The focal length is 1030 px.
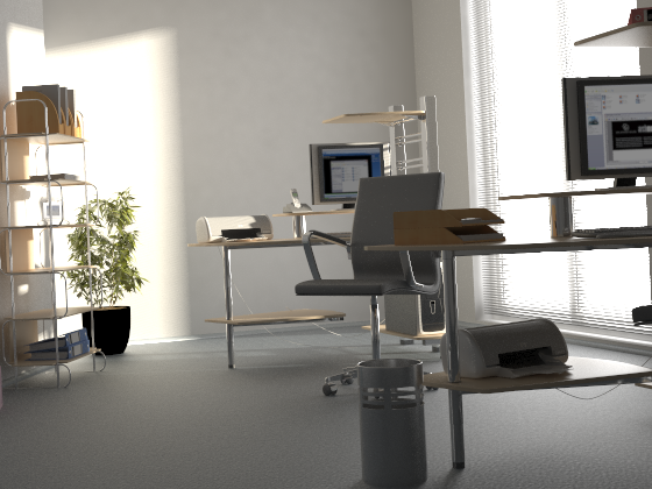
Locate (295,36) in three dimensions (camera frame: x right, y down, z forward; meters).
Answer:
(-0.24, -1.61, 7.98)

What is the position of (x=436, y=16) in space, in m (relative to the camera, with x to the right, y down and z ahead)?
(0.85, -1.76, 7.94)

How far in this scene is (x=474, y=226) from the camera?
362cm

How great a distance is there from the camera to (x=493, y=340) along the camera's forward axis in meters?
3.48

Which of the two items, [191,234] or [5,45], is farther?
[191,234]

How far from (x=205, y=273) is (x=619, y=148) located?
4441mm

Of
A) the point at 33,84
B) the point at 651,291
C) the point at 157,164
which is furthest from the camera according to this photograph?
the point at 157,164

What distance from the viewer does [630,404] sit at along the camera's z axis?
4383mm

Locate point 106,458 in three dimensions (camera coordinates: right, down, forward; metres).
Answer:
(-0.80, 0.78, 3.78)

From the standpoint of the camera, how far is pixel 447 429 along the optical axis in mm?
4039

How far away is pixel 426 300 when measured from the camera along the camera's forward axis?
602cm

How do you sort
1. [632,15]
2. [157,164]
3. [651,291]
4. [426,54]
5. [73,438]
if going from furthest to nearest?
[426,54], [157,164], [651,291], [73,438], [632,15]

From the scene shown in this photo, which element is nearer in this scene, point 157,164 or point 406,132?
point 157,164

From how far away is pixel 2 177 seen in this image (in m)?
5.67

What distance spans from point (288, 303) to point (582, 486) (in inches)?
195

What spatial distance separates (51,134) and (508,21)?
3.30 metres

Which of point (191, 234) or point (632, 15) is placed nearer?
point (632, 15)

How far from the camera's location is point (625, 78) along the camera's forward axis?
381cm

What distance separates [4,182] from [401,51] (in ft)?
12.6

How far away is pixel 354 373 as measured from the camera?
5.00 metres

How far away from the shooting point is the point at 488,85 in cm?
738

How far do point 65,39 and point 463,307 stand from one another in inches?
139

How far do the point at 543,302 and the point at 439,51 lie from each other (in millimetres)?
2202
